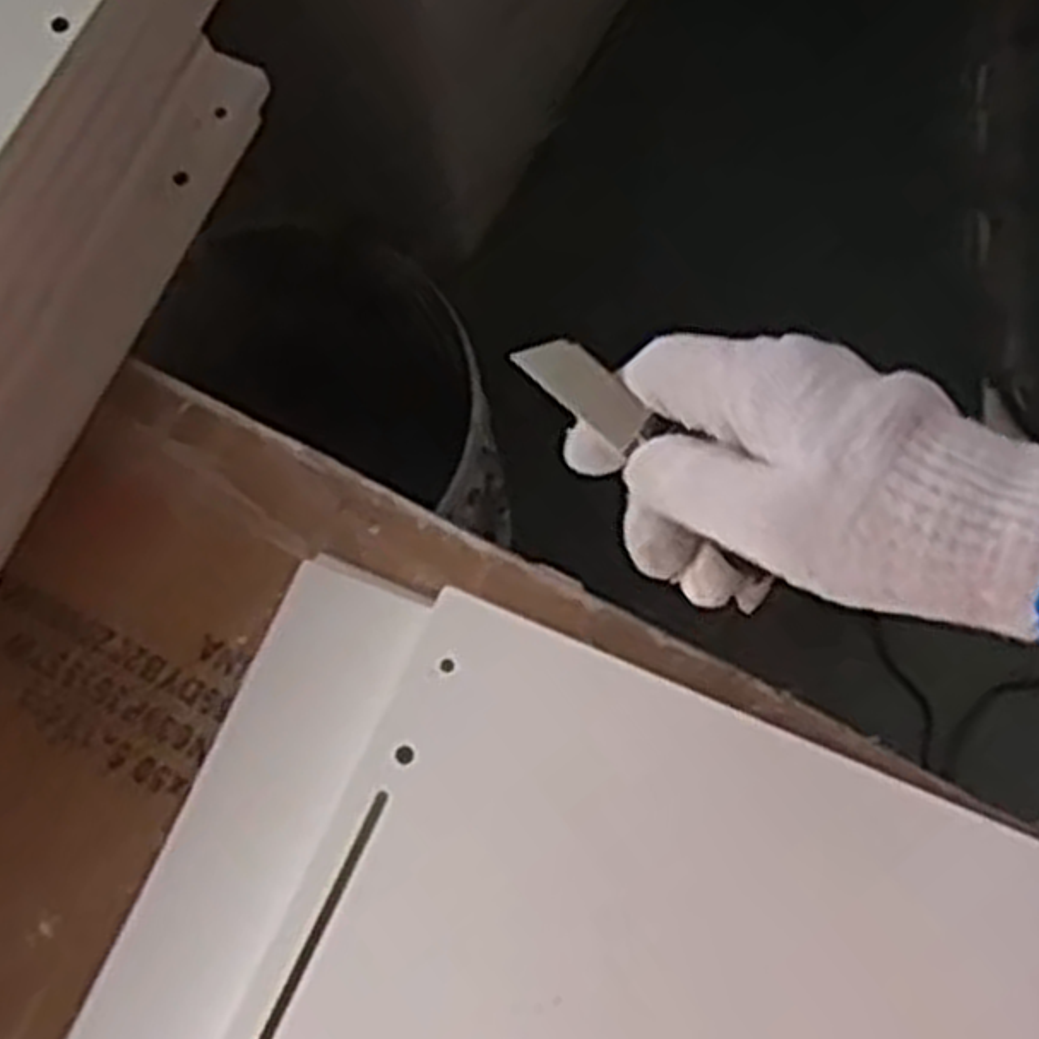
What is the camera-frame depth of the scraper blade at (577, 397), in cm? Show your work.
Edges: (533, 345), (642, 442)
Actual span parallel to the image plane ≈ 4.4 cm
Apparent span = √((642 − 533)² + (442 − 345)²) = 146 px
Focal length ≈ 1370 px
Distance from the camera = focal length × actual span ÷ apparent span = 1370 × 4.4 ÷ 146 = 41.3 cm
